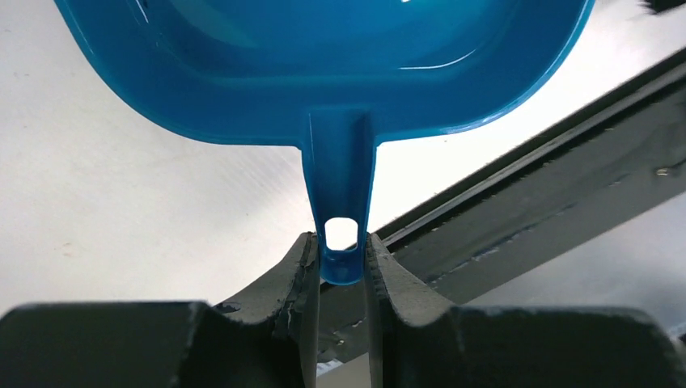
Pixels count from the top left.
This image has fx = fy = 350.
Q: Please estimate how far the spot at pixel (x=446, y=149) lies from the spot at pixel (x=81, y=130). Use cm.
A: 23.7 centimetres
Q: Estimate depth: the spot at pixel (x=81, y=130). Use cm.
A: 20.1 centimetres
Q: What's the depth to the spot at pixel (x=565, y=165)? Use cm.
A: 29.7 centimetres
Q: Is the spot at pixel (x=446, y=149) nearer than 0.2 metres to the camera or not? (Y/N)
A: N
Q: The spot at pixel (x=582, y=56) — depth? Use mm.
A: 234 millimetres
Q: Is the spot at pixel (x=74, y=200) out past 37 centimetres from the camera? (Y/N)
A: N
